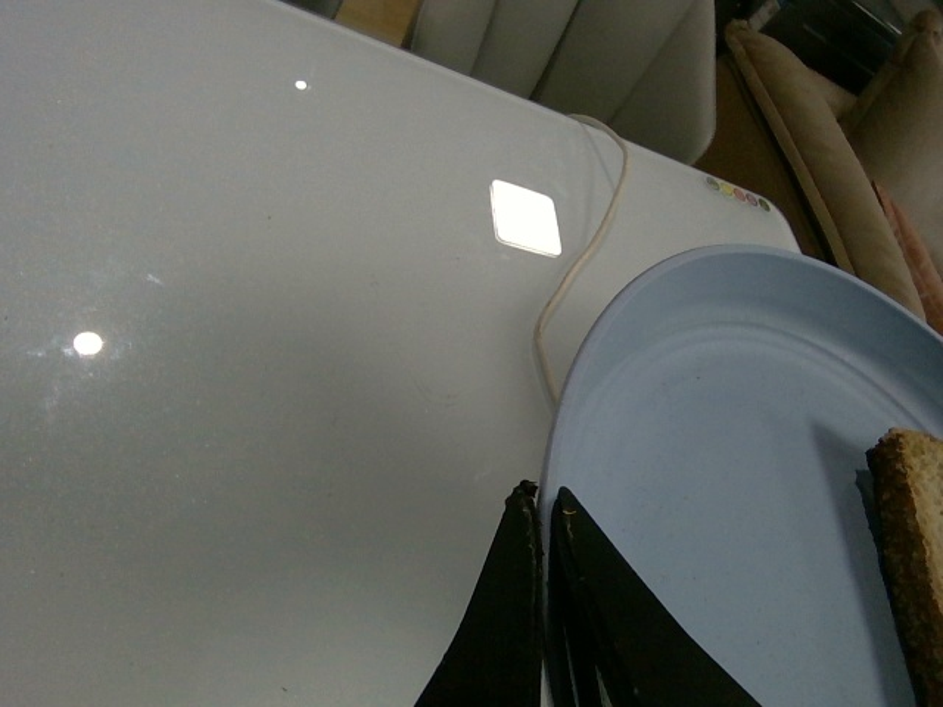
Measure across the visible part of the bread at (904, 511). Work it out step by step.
True size ≈ 6.0 cm
Edge pixels: (904, 430), (904, 656)
Size in pixels = 656 - 430 = 226 px
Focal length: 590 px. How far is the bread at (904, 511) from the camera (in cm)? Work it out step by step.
Depth = focal length × true size / size in pixels = 590 × 6.0 / 226 = 15.7 cm
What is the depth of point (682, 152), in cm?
85.1
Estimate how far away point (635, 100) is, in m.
0.848
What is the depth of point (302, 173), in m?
0.471
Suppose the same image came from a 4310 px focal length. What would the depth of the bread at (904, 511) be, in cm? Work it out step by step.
Depth = focal length × true size / size in pixels = 4310 × 6.0 / 226 = 114.4 cm
